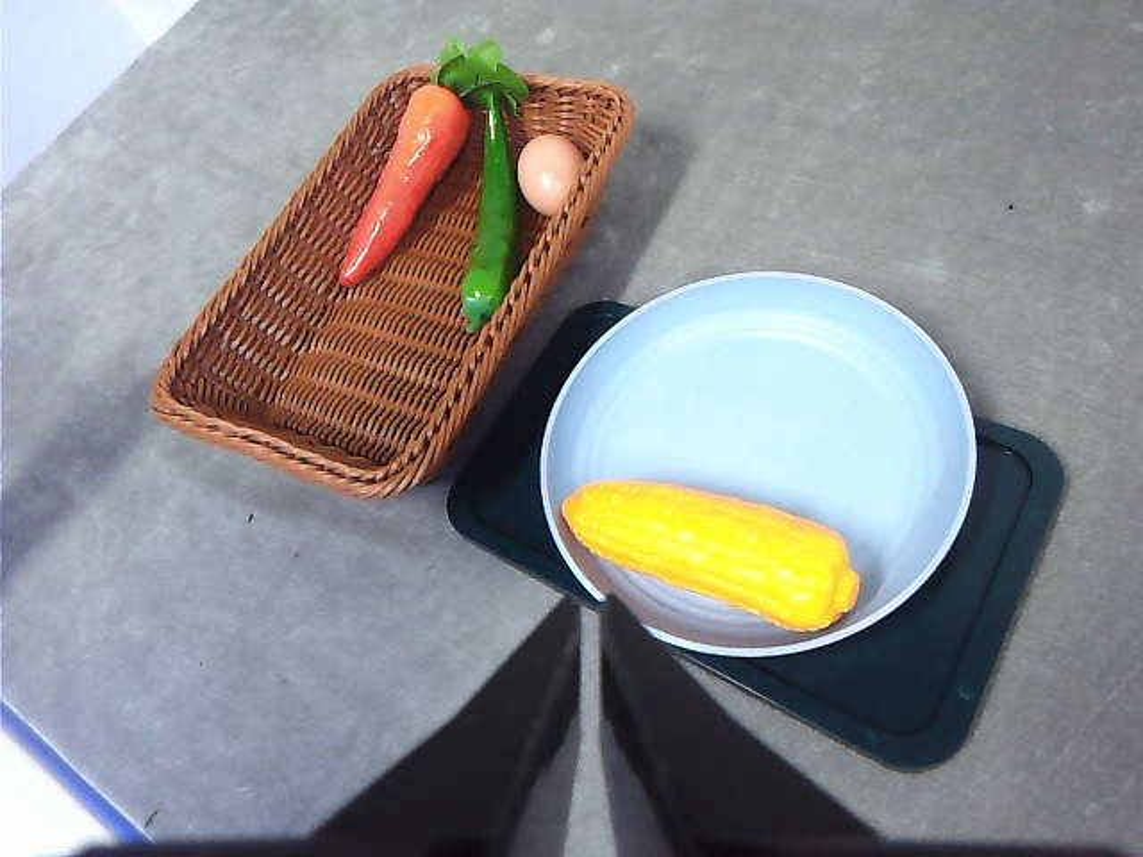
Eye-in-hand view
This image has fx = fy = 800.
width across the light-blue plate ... 19 centimeters
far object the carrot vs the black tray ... The carrot
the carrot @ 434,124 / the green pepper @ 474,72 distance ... 4 centimeters
